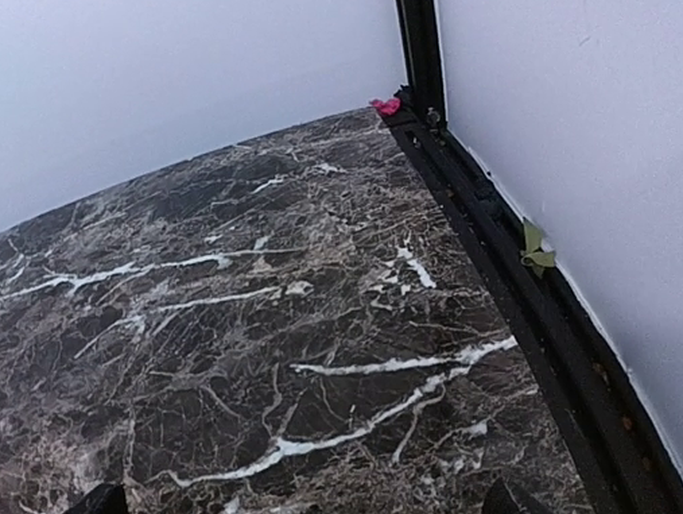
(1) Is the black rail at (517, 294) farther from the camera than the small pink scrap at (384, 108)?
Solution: Nope
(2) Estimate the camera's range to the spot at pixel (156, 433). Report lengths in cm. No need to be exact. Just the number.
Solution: 22
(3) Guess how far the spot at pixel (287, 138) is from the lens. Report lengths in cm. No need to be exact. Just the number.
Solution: 42
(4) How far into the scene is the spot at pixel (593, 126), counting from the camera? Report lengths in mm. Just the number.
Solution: 224
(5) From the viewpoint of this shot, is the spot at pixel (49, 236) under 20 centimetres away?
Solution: Nope
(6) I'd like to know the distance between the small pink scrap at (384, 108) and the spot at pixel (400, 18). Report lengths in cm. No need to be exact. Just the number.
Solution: 9
